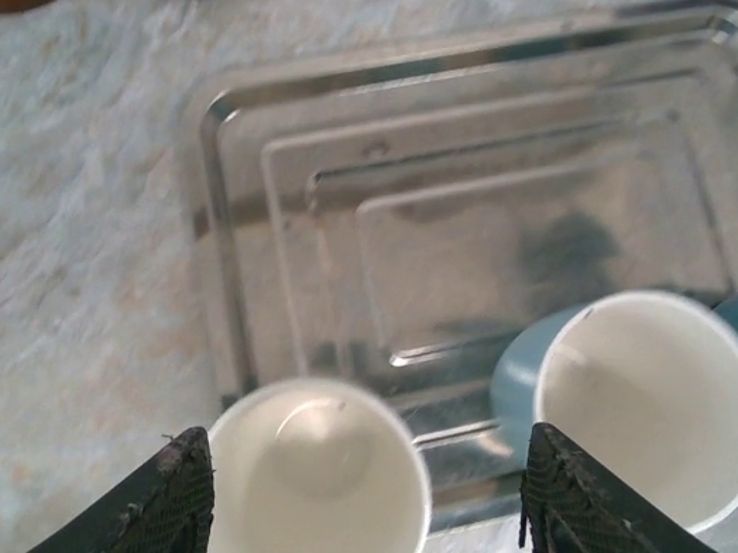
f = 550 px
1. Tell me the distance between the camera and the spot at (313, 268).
Approximately 29.8 centimeters.
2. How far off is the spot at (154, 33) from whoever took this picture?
It's 31.4 centimeters away.
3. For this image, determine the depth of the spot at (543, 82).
32.1 centimeters, roughly.
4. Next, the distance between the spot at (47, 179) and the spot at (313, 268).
15.5 centimeters
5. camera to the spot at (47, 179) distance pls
The camera is 29.9 centimeters from the spot at (47, 179).
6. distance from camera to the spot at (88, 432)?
The spot at (88, 432) sits about 28.1 centimeters away.
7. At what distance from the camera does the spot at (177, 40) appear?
It's 31.4 centimeters away.
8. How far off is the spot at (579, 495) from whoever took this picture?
It's roughly 7.2 centimeters from the lens.
